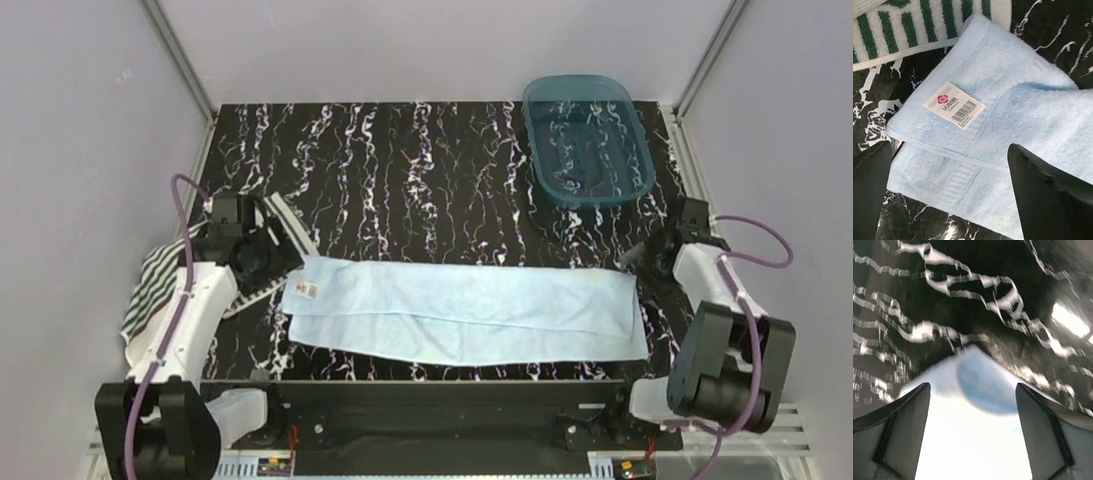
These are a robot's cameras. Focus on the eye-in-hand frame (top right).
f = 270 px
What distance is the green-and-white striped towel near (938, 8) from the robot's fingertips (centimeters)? 11.5
